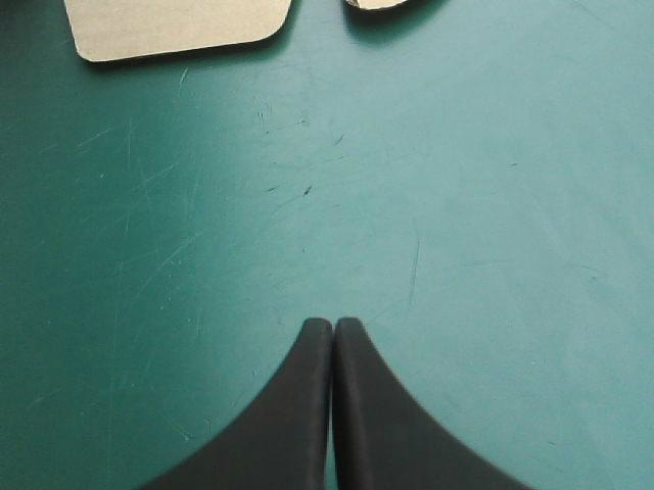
### How far would I have to move to get from the spot at pixel (45, 328) to the spot at pixel (351, 406) in a straight line (centimetres)?
20.4 cm

### Which one is less deep in the scene, the spot at pixel (232, 85) or the spot at pixel (45, 328)?
the spot at pixel (45, 328)

### How much extra depth does the spot at pixel (17, 70) have over the spot at pixel (351, 406) (centimetres)?
21.4 cm

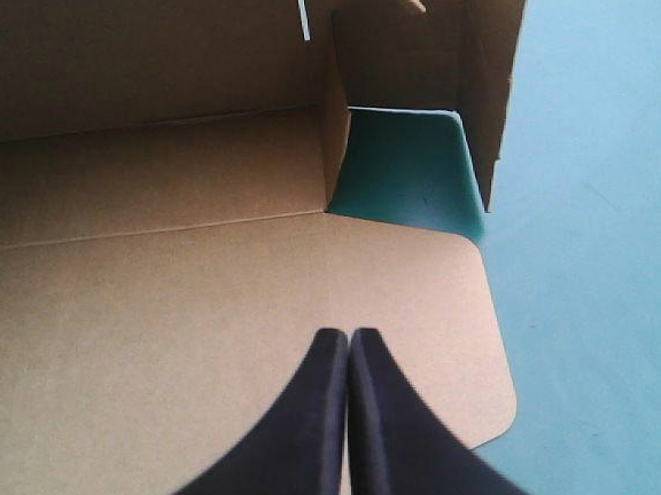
### How far would I have to move to get from the spot at pixel (407, 471) to the spot at pixel (289, 160) in a straight line (centimetres)?
34.9 cm

### Which one is less deep in the scene, the spot at pixel (59, 363) or the spot at pixel (289, 160)?
the spot at pixel (59, 363)

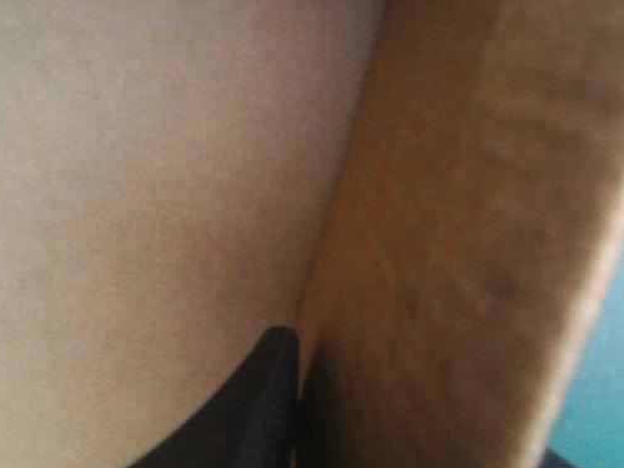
### How far would I have to move to get from the spot at pixel (466, 350) to the spot at pixel (80, 441) in a straight line (centimetres)?
14.7 cm

### Which one is less deep in the scene, the spot at pixel (466, 350) or the spot at pixel (298, 446)?
the spot at pixel (466, 350)

